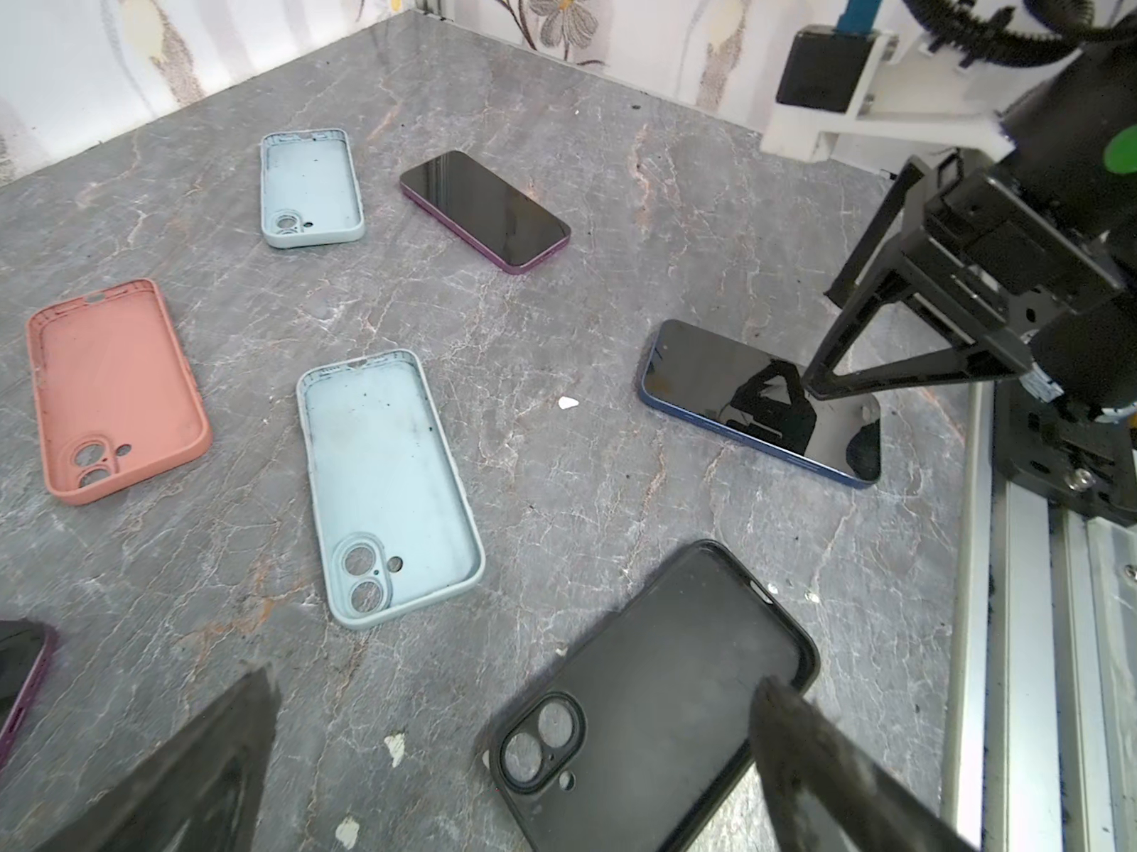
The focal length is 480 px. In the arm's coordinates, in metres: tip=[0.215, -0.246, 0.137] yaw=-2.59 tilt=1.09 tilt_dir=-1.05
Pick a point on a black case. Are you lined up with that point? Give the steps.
Black case: pixel (656, 701)
Spot straight below the gripper: (493, 744)
Offset right in the image ≈ 0.072 m
Offset up in the image ≈ 0.014 m
Image right, in the arm's axes = (cos(yaw), sin(yaw)) = (cos(-2.59), sin(-2.59)) = (-0.852, -0.524)
Image up, in the arm's axes = (-sin(yaw), cos(yaw)) = (0.524, -0.852)
Move = offset right · image right + offset up · image up = 0.072 · (-0.852, -0.524) + 0.014 · (0.524, -0.852) = (-0.054, -0.050) m
Target = tip + move = (0.215, -0.246) + (-0.054, -0.050) = (0.161, -0.296) m
Distance to move = √((-0.054)² + (-0.050)²) = 0.074 m
Lined up (within 0.02 m)? 0.074 ≥ 0.02, so no
